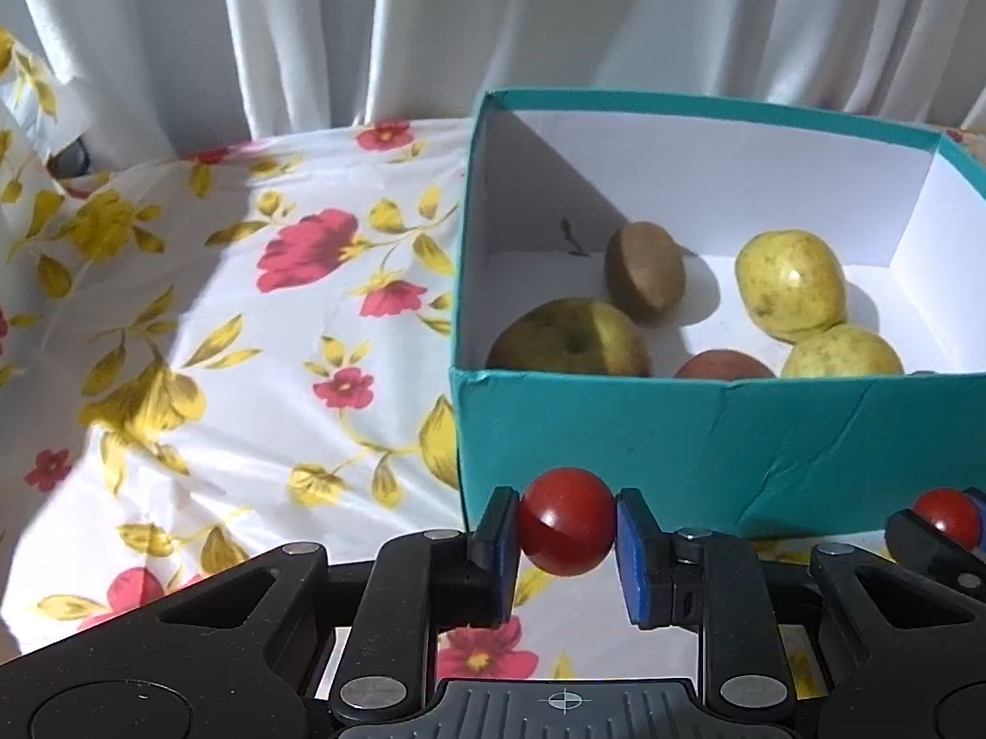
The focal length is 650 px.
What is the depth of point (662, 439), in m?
0.194
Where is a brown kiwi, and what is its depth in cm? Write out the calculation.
Pixel: (645, 272)
Edges: (604, 273), (686, 273)
Size in pixels = 686 − 604 = 82 px
True size ≈ 4.4 cm
Depth = focal length × true size ÷ size in pixels = 650 × 4.4 ÷ 82 = 34.9 cm
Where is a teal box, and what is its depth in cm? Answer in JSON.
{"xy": [777, 454], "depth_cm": 20.5}
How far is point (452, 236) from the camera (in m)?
0.396
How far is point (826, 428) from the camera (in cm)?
19.5
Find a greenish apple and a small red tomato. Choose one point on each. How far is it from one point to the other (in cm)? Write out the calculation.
Greenish apple: pixel (570, 341), depth ≈ 25.9 cm
Small red tomato: pixel (566, 533), depth ≈ 13.4 cm
Difference across the image ≈ 4.2 cm
Depth difference = 25.9 − 13.4 = 12.5 cm
Straight-line distance = √(difference across the image² + depth difference²) = √(4.2² + 12.5²) = 13.2 cm
